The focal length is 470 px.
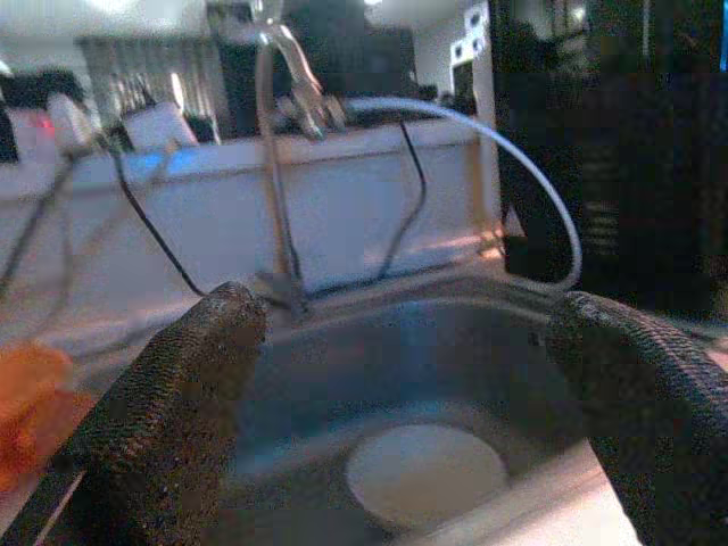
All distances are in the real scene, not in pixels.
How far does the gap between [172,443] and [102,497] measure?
0.035 ft

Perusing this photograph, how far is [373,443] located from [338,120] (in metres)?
0.358

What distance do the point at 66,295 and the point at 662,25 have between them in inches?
26.63

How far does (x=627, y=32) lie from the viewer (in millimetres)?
452

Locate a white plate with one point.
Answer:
(425, 472)

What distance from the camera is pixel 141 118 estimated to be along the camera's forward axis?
51.3 cm

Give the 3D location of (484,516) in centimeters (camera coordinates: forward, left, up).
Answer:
(25.7, -6.5, -13.5)

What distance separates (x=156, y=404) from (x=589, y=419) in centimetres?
7.6

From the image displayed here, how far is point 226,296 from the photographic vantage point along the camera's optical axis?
9.1 cm

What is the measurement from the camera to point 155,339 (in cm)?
7.6

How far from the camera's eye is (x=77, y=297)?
537 millimetres

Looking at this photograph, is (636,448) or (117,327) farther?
(117,327)

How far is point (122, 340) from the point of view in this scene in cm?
56.4

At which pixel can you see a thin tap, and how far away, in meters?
(272, 172), 0.566 meters

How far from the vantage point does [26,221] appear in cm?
49.3

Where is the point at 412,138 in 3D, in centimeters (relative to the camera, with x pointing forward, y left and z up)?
(67.0, -6.6, 19.9)

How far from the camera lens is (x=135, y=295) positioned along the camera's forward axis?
0.566m

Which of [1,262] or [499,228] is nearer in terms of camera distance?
[1,262]

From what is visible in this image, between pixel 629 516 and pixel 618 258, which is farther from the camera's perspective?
pixel 618 258
